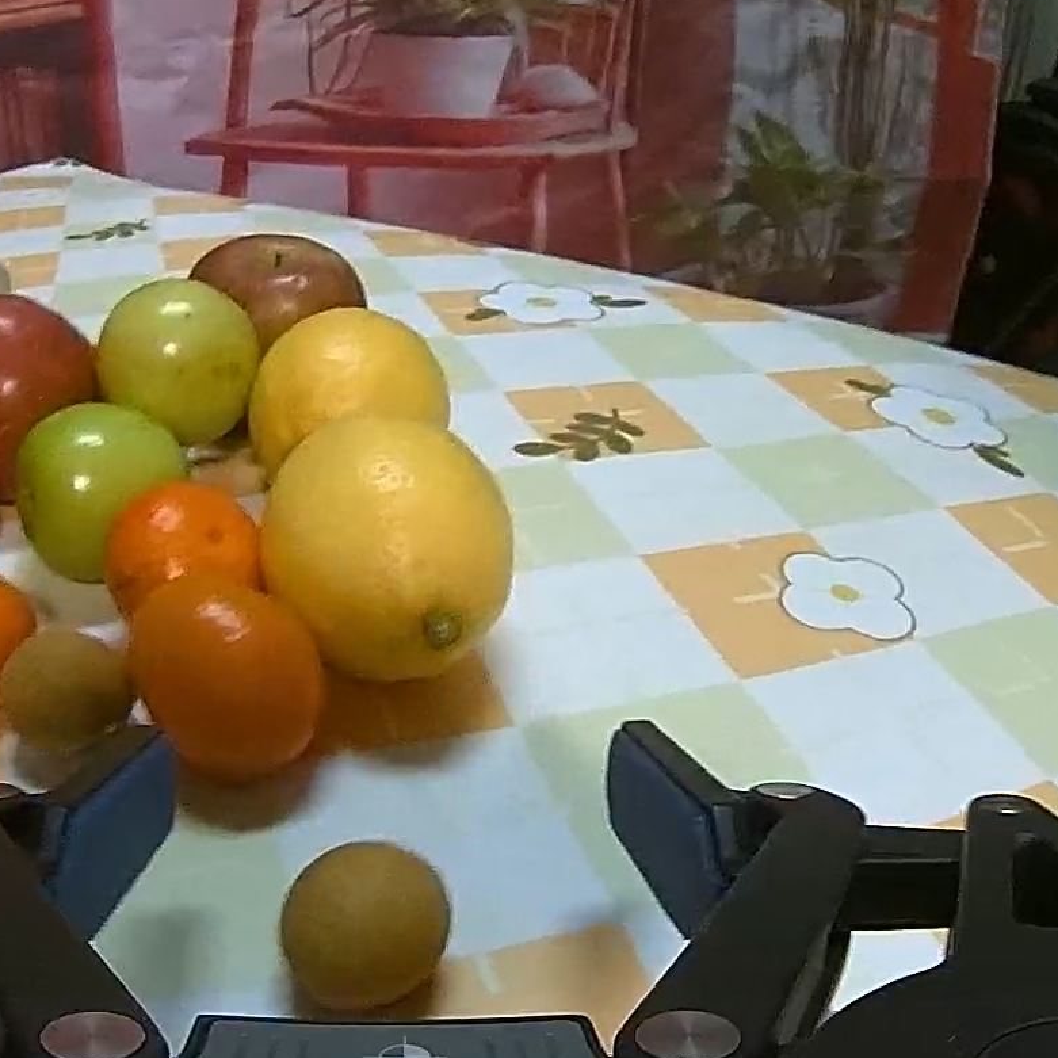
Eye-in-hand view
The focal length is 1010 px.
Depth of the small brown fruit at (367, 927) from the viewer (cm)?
14.5 cm from the camera.

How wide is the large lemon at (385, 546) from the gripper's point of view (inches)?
Around 2.0 in across.

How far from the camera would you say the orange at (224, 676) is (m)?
The camera is 0.192 m from the orange at (224, 676).

